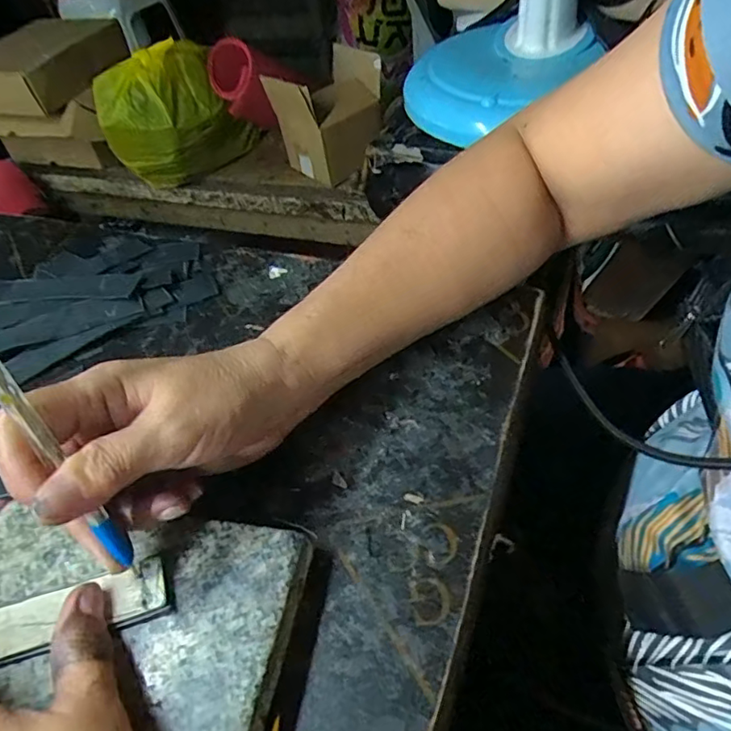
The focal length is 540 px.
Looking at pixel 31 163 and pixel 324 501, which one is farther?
pixel 31 163

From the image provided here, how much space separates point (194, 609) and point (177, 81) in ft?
3.183

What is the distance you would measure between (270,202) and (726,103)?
2.906 ft

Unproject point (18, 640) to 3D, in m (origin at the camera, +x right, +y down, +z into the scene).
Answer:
(-0.142, 0.113, 0.223)

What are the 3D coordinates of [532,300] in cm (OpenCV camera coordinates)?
(10.2, -4.0, 33.3)

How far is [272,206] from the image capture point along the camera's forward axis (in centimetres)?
102.0

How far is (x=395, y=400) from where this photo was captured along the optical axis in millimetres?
299

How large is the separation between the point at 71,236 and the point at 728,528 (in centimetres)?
50.0

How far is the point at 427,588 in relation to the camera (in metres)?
0.233

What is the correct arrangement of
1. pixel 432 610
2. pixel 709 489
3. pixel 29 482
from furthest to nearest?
1. pixel 709 489
2. pixel 432 610
3. pixel 29 482

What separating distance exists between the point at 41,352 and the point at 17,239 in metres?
0.173

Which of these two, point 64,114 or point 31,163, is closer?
point 64,114

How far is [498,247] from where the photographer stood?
301 millimetres

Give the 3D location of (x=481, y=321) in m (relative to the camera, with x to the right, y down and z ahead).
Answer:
(0.069, -0.026, 0.323)

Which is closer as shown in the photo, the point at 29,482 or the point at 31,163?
the point at 29,482

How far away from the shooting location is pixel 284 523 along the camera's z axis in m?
0.262

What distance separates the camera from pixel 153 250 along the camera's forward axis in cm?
42.4

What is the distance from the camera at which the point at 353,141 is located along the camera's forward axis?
3.077 ft

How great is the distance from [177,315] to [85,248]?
135mm

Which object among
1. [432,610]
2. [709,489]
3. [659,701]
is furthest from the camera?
[659,701]

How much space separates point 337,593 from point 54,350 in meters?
0.258

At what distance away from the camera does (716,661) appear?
258 mm

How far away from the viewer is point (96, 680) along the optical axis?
191 millimetres
